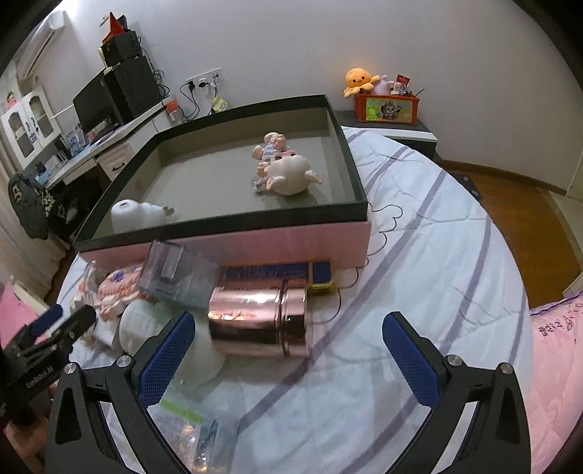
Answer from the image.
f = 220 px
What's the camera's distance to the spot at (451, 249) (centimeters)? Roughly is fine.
14 centimeters.
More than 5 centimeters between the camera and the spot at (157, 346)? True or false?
True.
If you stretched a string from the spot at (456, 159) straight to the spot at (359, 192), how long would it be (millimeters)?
1679 millimeters.
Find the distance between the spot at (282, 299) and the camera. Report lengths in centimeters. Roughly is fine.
11 centimeters.
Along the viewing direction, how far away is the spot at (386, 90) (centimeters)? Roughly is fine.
82 centimeters.
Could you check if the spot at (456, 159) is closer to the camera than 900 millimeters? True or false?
False.
